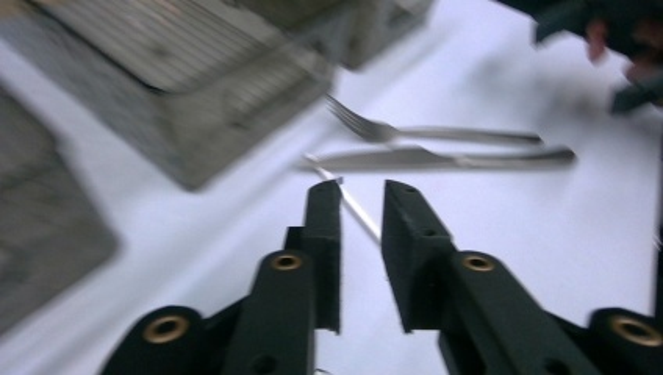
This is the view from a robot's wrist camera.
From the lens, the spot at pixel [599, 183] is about twenty-seven centimetres away.
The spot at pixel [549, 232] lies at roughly twenty-four centimetres from the camera.
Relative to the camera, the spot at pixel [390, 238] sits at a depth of nine centimetres.
